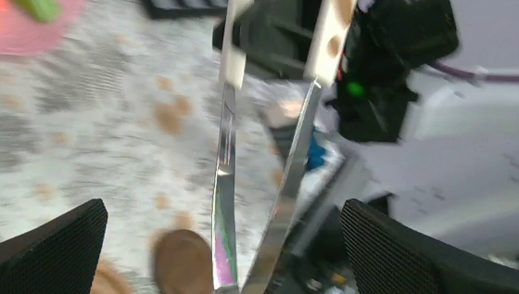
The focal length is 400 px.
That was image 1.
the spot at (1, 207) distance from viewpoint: 0.333 m.
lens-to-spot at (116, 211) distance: 0.415 m.
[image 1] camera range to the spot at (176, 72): 0.576 m.
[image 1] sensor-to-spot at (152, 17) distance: 0.564 m.
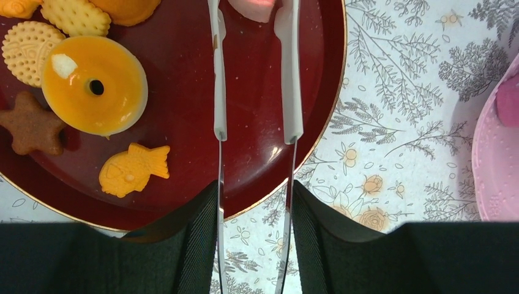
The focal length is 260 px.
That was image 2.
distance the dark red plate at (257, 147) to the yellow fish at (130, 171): 0.107 m.
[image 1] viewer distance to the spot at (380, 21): 0.332 m.
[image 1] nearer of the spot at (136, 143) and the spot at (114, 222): The spot at (114, 222).
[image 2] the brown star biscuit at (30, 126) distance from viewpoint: 0.198 m.
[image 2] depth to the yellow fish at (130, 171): 0.213 m.
